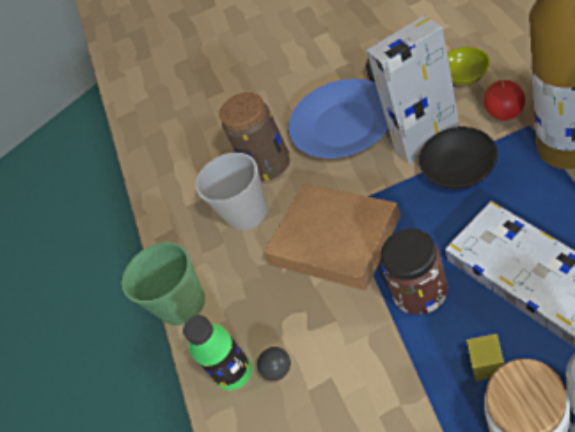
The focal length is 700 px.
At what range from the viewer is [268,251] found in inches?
37.47

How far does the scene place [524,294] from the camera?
31.46 inches

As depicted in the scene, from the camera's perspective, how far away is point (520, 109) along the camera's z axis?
969 mm

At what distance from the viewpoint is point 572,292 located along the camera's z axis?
0.781 metres

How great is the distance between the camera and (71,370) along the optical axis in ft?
7.149

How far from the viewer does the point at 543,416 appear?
62.9cm

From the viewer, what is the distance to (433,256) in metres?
0.793

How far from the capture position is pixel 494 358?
2.497 ft
